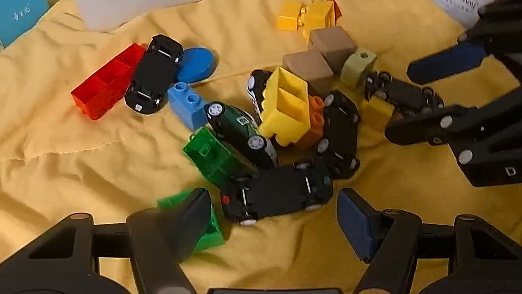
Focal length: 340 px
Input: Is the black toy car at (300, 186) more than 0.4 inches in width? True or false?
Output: true
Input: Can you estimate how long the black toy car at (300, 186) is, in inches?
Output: 2.5
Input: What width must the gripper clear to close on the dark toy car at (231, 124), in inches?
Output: 0.8
